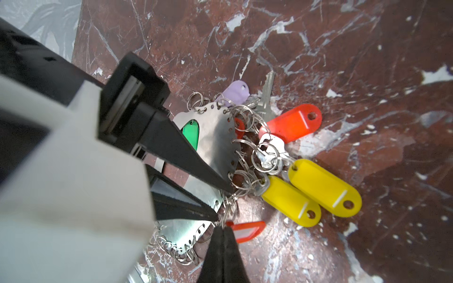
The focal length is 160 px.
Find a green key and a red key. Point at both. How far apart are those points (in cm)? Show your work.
Green key: at (191, 133), depth ≈ 17.3 cm
Red key: at (247, 229), depth ≈ 13.0 cm
Gap across the image ≈ 9.3 cm
Depth gap = 17.3 - 13.0 = 4.3 cm
Distance = √(gap across the image² + depth gap²) = √(9.3² + 4.3²) = 10.2 cm
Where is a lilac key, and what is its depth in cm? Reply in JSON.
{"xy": [236, 91], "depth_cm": 16.1}
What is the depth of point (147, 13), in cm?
26.1
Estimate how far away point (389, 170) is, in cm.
10.0
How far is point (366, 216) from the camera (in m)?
0.105
